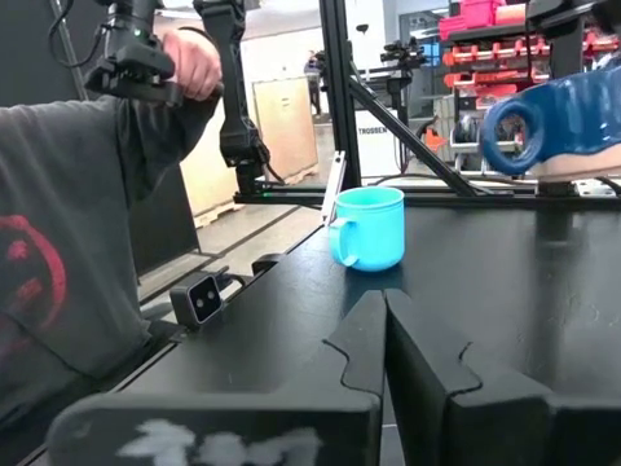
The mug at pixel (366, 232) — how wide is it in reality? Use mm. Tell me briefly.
roughly 96 millimeters
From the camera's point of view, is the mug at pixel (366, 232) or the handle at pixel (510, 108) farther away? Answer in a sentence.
The mug is more distant.
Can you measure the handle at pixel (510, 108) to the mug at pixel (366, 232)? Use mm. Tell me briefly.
209 millimeters
